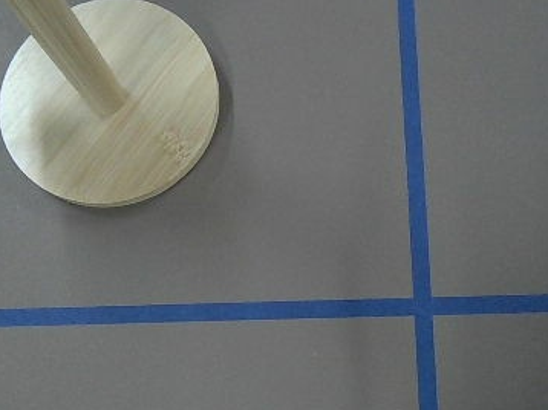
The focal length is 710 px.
Which is closer to the camera if you compare the spot at pixel <89, 49> and the spot at pixel <504, 40>? the spot at pixel <89, 49>
I need the actual distance from the spot at pixel <545, 199> to the spot at pixel <72, 213>, not the on-screen one. 27.0 cm
Kindly provide the distance between the spot at pixel <397, 332> and the spot at pixel <518, 389>. 7.1 cm
The spot at pixel <518, 389> — depth? 36.8 cm
the depth at the spot at pixel <72, 213>? 41.8 cm
Roughly how far is the spot at pixel <89, 49> from the spot at pixel <504, 40> in the actual scene? 23.5 cm
how far away is the spot at pixel <397, 332> from the camera in this shot 38.2 cm
I want to know how far the spot at pixel <545, 199> is from the camera. 39.5 cm
